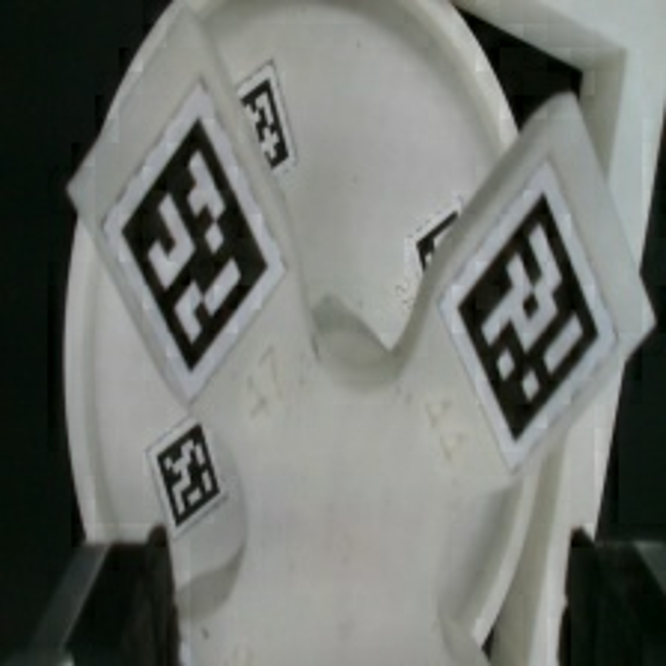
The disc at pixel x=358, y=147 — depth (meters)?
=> 0.205
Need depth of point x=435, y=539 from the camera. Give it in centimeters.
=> 9.7
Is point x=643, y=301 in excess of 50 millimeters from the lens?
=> yep
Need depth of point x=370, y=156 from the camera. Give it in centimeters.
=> 20.6
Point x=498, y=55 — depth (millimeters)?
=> 212
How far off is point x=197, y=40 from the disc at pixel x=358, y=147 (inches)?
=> 5.0
